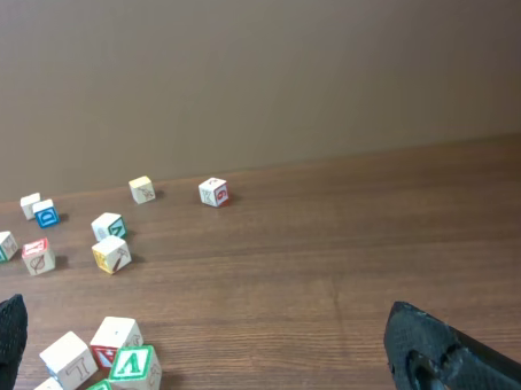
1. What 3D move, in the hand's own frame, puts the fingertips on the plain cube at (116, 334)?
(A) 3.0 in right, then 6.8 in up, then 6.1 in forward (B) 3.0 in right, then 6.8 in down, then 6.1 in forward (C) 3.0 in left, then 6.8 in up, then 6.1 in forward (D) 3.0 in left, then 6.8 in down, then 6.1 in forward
D
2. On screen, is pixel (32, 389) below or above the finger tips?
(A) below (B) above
A
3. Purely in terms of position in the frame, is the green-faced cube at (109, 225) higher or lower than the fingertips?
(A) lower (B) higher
B
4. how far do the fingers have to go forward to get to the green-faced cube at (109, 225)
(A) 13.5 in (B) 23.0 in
A
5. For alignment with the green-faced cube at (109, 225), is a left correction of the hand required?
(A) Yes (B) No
A
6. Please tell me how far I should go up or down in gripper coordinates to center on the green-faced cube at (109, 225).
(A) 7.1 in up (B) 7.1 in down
B
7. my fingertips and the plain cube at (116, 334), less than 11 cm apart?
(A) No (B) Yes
A
